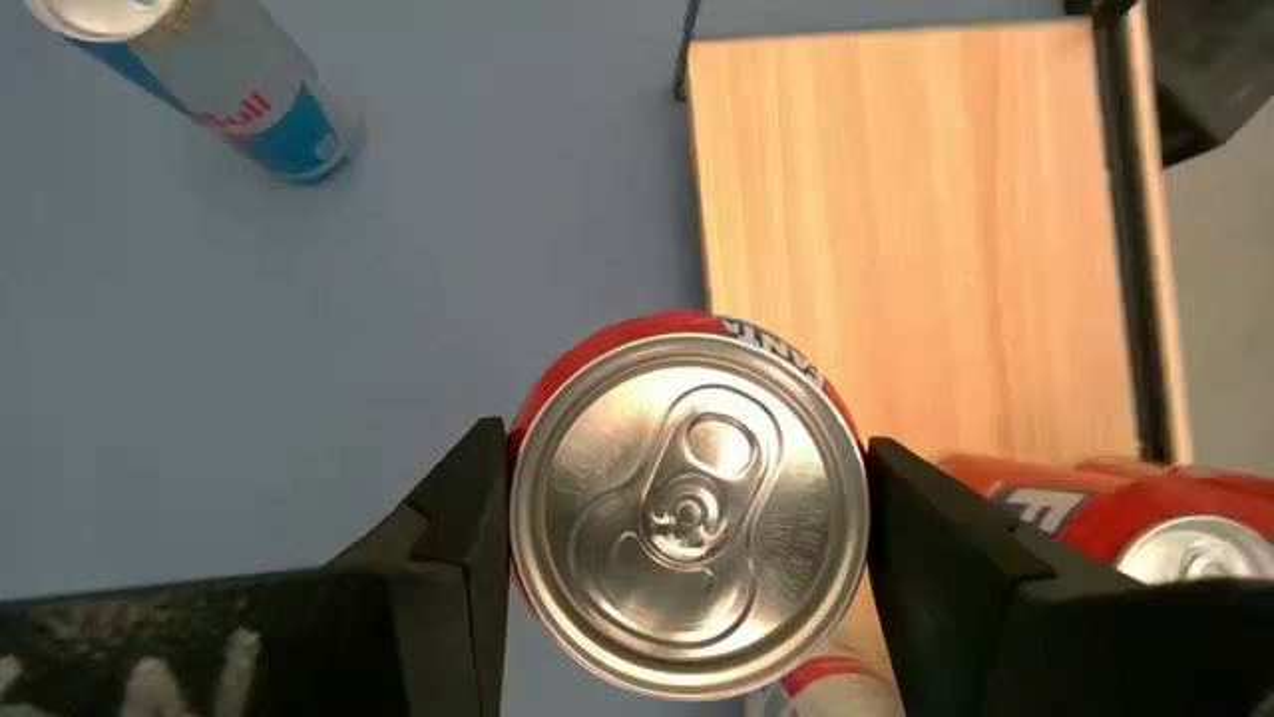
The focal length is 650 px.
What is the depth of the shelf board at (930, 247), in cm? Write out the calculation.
True size ≈ 21.1 cm
Edge pixels: (706, 268), (1112, 231)
Size in the image = √((1112 - 706)² + (268 - 231)²) = 408 px
Depth = focal length × true size / size in the image = 650 × 21.1 / 408 = 33.6 cm
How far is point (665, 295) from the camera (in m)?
0.368
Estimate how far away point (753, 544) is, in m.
0.099
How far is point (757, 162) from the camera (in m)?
0.330
